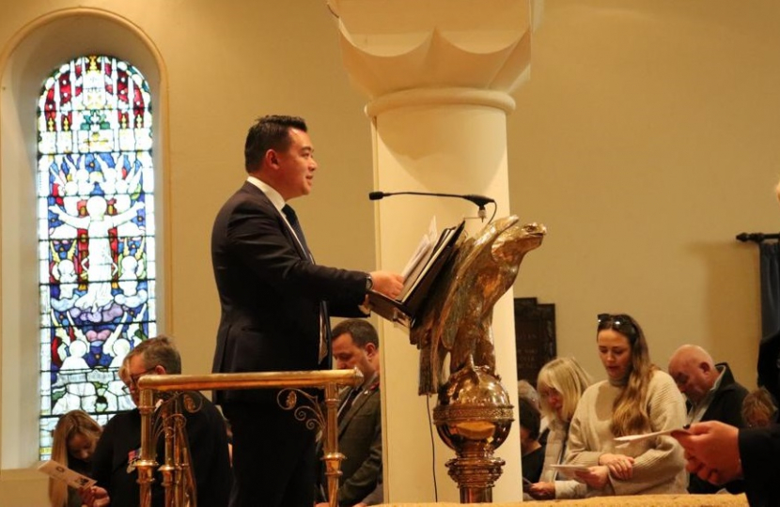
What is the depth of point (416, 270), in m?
6.100
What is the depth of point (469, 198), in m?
6.636
